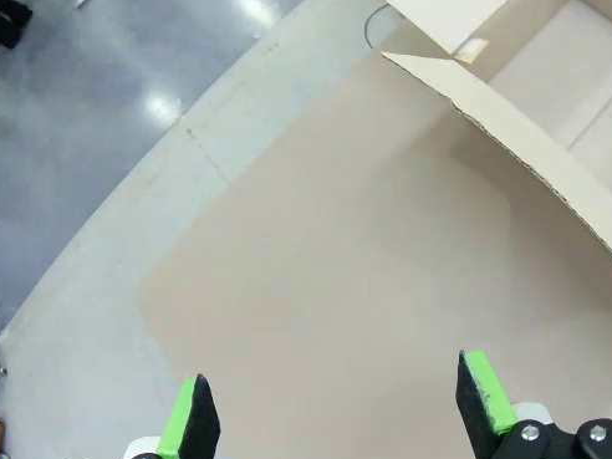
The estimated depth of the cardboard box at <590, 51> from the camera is 45.0 cm.
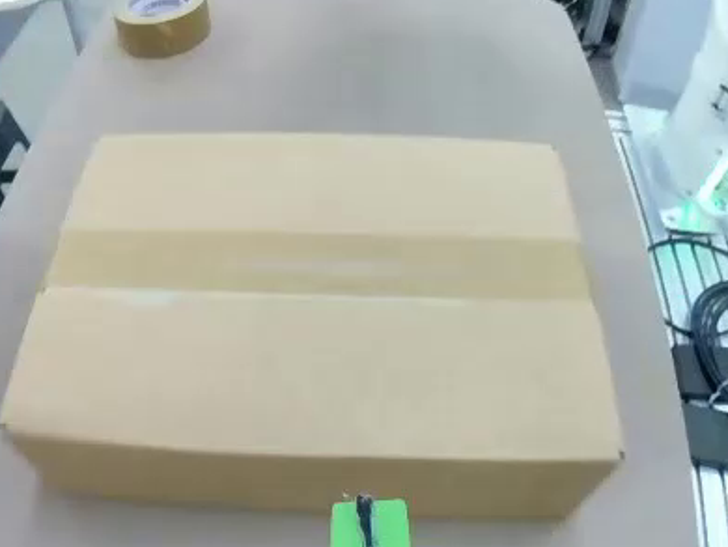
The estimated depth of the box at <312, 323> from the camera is 39.0 cm.
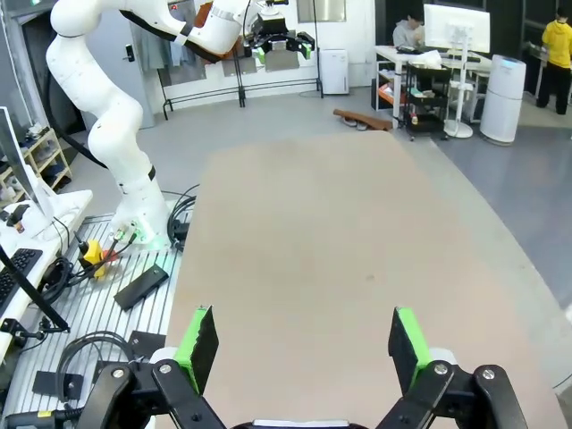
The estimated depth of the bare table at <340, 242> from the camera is 63.0 cm.
